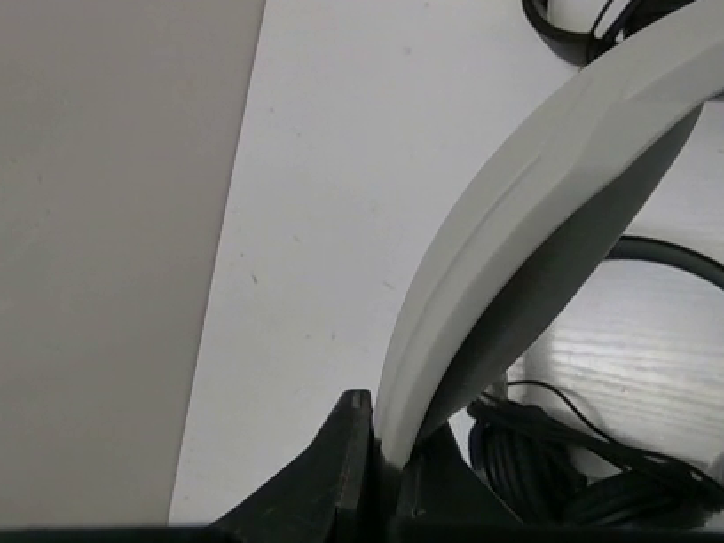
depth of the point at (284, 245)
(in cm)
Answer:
Approx. 53.8 cm.
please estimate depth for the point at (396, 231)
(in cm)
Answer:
Approx. 47.9 cm.
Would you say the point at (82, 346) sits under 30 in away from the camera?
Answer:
Yes.
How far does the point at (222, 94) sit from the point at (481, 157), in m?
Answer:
Approx. 0.243 m.
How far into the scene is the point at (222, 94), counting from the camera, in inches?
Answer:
Approx. 23.1 in.
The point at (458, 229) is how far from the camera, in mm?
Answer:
Approx. 105 mm.
